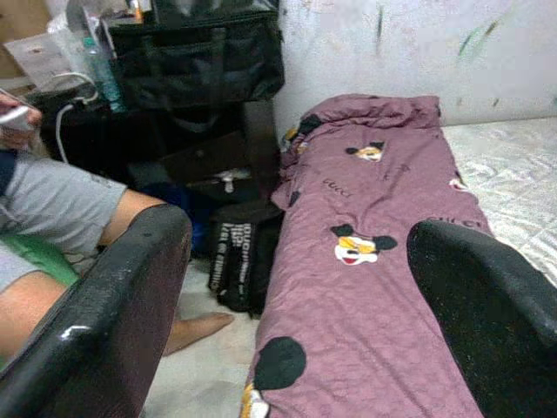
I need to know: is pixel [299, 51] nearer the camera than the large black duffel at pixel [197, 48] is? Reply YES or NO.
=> NO
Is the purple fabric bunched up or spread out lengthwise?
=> It is spread out lengthwise in a long strip.
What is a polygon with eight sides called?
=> A polygon with eight sides is called an octagon.
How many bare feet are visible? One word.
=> One
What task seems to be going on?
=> Handling or arranging bedding
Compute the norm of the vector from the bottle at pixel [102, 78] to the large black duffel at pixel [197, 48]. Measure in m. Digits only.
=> 0.408
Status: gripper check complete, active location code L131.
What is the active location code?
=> L131
